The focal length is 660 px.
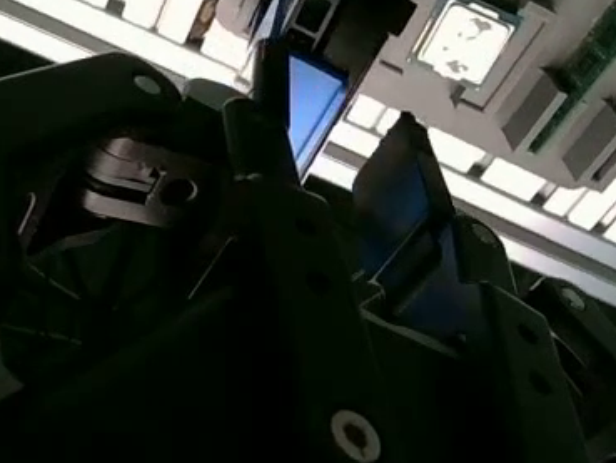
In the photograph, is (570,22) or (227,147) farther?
(570,22)

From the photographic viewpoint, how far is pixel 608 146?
0.994 ft

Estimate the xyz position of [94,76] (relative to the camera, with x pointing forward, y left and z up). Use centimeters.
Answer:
(10.0, 3.4, 2.4)

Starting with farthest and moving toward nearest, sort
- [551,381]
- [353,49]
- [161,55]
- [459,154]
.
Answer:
[459,154], [161,55], [353,49], [551,381]

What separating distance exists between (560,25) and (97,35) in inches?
8.42

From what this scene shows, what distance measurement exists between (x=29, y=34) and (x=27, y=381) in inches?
10.91

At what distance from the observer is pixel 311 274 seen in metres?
0.084

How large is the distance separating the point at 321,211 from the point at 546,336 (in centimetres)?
3.8

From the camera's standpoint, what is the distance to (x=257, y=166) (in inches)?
4.10

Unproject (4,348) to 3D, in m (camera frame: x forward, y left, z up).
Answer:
(0.073, 0.034, -0.013)

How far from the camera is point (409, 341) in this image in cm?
9.4

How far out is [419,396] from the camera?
87 millimetres

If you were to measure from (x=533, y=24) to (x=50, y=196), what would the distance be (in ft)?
0.809

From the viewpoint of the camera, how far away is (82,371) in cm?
6.8

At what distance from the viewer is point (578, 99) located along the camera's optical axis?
286mm

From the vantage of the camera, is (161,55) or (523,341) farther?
(161,55)

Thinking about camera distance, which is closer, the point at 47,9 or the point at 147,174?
the point at 147,174

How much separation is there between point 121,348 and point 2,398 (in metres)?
0.013

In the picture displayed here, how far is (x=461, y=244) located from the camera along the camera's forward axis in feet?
0.397

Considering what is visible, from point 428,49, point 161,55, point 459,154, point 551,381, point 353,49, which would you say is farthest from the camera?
point 459,154

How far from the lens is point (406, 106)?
0.316 m

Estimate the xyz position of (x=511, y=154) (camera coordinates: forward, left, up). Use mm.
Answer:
(331, -101, 39)

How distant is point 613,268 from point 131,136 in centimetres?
35.8
